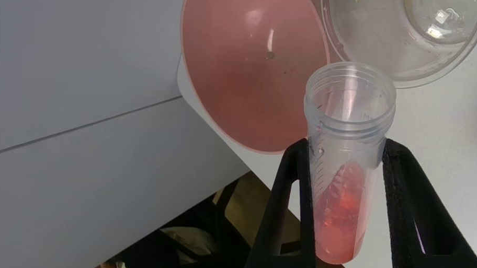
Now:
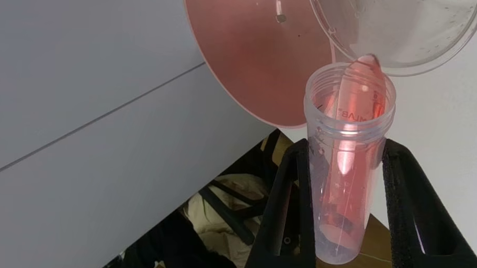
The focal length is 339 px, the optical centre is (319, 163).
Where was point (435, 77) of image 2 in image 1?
[412, 118]
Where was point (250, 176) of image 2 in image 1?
[198, 231]
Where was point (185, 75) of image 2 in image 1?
[156, 106]
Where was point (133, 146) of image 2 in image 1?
[85, 172]
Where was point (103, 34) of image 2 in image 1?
[85, 46]
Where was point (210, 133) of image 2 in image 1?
[168, 173]
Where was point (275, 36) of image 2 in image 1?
[262, 70]
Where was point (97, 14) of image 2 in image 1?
[84, 24]
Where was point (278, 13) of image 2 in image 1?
[268, 49]
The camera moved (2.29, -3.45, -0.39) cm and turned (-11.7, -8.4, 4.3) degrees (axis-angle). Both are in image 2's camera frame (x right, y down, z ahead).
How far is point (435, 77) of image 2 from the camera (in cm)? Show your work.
In image 1: (412, 118)
Lens distortion: small
With the camera's turn undone = (412, 118) rotated by (11.7, 8.4, -4.3) degrees = (468, 30)
Shift in y = 30 - 77 = -47 px
Pixels from centre = 30 - 163 = -133 px
Depth = (focal length · move down - pixels from centre · move ahead) / shift = (339 · (-3.45) - (-133) · (-0.39)) / (-47) = (-1169.55 - 51.87) / (-47) = -1221.42 / (-47) = 26.0 cm
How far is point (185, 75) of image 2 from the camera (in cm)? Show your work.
In image 1: (156, 106)
Lens distortion: small
With the camera's turn undone = (156, 106) rotated by (11.7, 8.4, -4.3) degrees = (201, 48)
Shift in y = 48 - 75 = -27 px
Pixels from centre = 48 - 163 = -115 px
Depth = (focal length · move down - pixels from centre · move ahead) / shift = (339 · (-3.45) - (-115) · (-0.39)) / (-27) = (-1169.55 - 44.85) / (-27) = -1214.4 / (-27) = 45.0 cm
